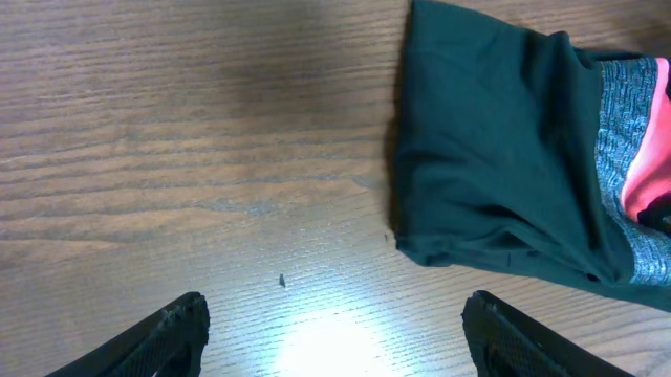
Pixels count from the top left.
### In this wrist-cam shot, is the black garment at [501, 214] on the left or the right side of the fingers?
right

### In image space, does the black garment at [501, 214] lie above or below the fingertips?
above

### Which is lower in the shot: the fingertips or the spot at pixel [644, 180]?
the fingertips

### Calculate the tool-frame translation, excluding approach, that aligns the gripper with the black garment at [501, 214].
0.120 metres to the right, 0.054 metres down

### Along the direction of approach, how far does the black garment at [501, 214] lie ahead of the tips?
~0.145 metres

